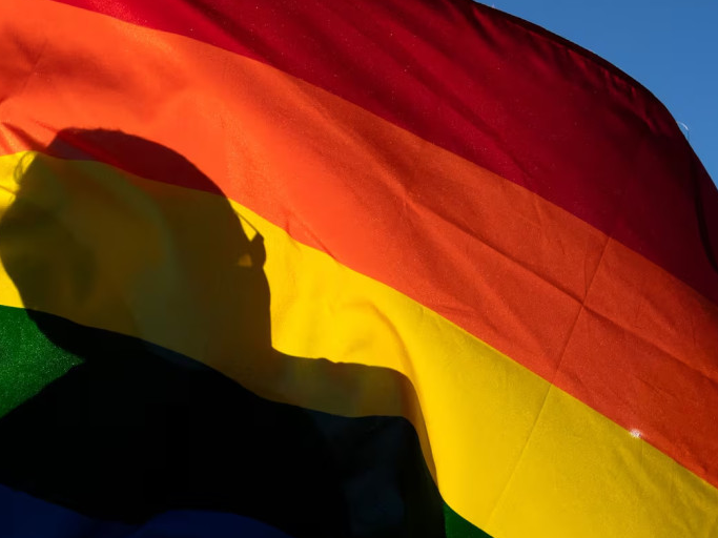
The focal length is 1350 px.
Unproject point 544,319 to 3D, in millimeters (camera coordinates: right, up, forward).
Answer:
(477, -132, 3538)

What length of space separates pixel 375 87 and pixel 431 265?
50 cm

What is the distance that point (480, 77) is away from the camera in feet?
12.0

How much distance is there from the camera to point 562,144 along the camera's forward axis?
3635 millimetres

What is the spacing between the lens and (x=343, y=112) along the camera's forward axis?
359 centimetres

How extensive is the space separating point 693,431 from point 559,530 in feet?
1.41

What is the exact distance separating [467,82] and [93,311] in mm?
1169

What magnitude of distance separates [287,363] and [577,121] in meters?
1.02

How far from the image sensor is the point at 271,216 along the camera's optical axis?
3.55 m

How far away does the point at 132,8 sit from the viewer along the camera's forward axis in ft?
11.7

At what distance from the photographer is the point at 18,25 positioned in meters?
3.52

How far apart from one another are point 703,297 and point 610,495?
0.57 metres

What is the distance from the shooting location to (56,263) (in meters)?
3.38

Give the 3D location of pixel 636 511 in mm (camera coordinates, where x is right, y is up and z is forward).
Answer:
(693, -608, 3446)

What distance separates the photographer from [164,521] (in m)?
3.10

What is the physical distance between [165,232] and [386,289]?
0.59m

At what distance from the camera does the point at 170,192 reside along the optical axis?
11.5ft

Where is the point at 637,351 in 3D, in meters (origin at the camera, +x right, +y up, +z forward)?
(0.71, -0.21, 3.54)
